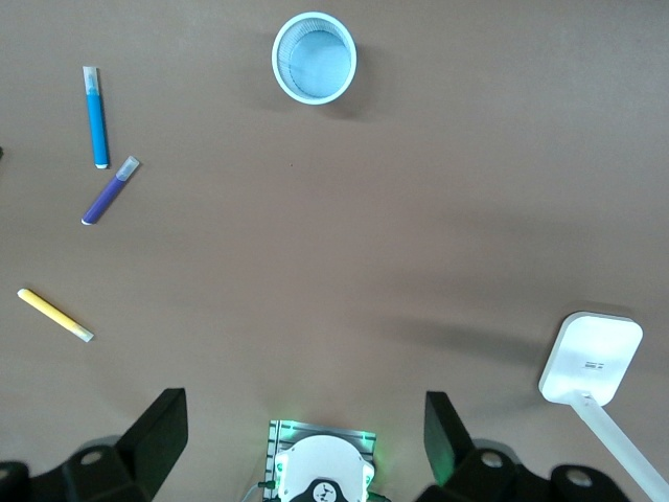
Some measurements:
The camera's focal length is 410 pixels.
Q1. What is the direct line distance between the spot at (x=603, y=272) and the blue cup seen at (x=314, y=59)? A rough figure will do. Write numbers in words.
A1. Fifty-two centimetres

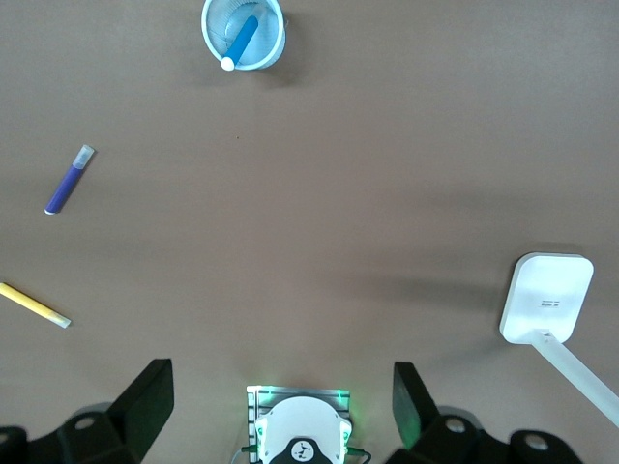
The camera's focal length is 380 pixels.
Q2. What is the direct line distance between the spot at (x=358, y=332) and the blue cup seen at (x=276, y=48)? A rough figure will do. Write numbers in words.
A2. Forty-seven centimetres

